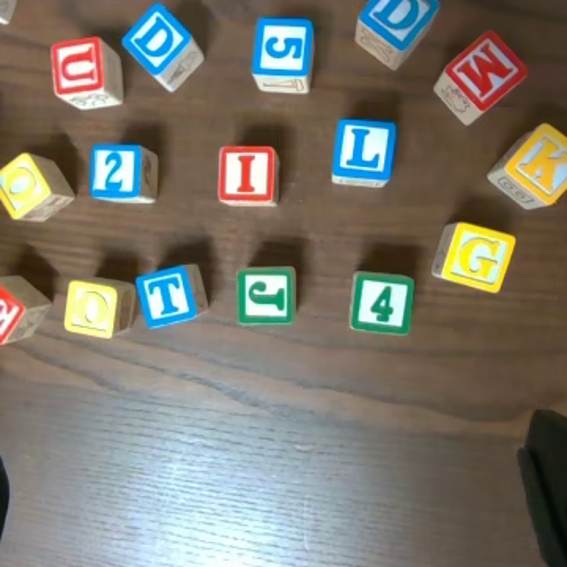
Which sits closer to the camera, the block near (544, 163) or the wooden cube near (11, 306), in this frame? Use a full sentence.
From the camera's viewpoint, the closer of the block near (544, 163) and the wooden cube near (11, 306) is the block.
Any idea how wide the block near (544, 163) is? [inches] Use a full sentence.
To grasp the block near (544, 163), the gripper must open about 1.4 in.
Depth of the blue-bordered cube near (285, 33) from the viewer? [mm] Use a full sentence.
The blue-bordered cube near (285, 33) lies at roughly 268 mm from the camera.
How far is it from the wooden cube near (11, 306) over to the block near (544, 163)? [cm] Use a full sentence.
The estimated distance from the block near (544, 163) to the wooden cube near (11, 306) is 30.1 cm.
